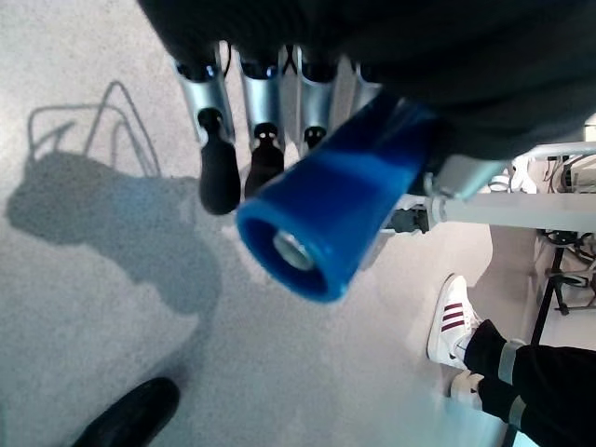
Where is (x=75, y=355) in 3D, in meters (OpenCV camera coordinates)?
(-0.269, 0.139, 0.347)

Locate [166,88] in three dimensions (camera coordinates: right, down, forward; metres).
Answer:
(-0.183, -0.197, 0.392)

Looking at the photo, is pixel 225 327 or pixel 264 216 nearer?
pixel 264 216

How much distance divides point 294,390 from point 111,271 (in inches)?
14.62

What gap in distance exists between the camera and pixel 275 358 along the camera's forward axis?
20.21 inches

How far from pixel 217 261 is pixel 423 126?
40.6 cm

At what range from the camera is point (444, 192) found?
3.71 inches

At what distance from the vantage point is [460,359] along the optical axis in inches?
29.93

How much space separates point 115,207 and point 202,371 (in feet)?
0.855

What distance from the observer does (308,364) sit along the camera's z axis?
1.847 ft

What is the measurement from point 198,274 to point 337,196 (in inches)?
15.90

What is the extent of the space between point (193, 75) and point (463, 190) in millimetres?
96

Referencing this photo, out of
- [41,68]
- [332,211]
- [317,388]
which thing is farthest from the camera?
[317,388]

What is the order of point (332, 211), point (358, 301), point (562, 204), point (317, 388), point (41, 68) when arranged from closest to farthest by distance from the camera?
1. point (332, 211)
2. point (41, 68)
3. point (562, 204)
4. point (317, 388)
5. point (358, 301)

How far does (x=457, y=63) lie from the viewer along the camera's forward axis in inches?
2.25

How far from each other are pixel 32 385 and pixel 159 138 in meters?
0.322

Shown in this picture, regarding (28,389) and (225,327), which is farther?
(225,327)

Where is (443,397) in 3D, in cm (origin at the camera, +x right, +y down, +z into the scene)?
(45.2, 51.6, 95.3)

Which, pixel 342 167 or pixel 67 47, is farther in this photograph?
pixel 67 47

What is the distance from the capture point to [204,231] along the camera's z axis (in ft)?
1.426

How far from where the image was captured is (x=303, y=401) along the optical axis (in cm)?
55.4

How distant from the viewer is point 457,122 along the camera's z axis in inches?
2.75

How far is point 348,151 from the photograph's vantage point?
7.9 cm
